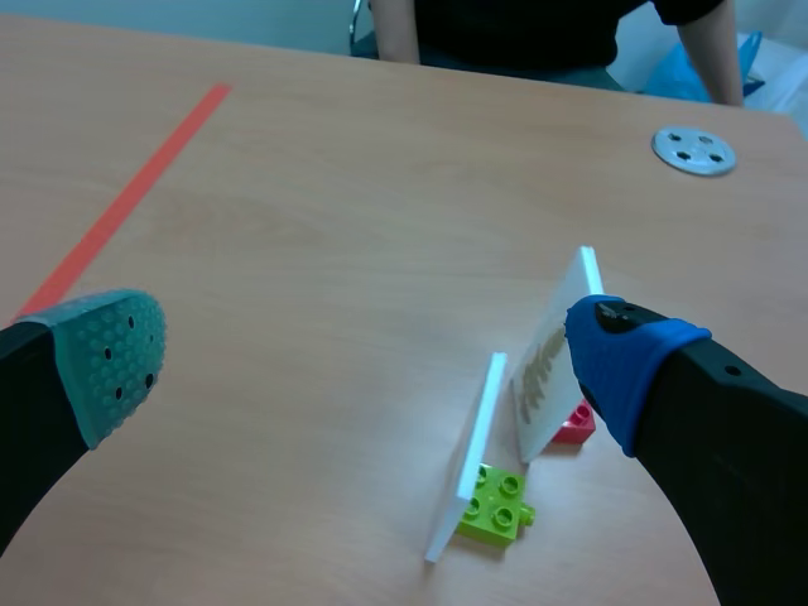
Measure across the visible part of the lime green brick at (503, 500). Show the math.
Real size: about 3.6 cm
Edges: (488, 543), (513, 474)
Size in the image = sqrt((513 - 488)^2 + (543 - 474)^2) = 73 px
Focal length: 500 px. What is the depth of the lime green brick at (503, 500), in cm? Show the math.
Depth = focal length * real size / size in the image = 500 * 3.6 / 73 = 24.7 cm
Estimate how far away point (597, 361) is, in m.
0.104
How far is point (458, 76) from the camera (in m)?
0.542
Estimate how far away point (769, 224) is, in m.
0.418
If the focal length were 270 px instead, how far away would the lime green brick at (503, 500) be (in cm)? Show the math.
Depth = focal length * real size / size in the image = 270 * 3.6 / 73 = 13.3 cm
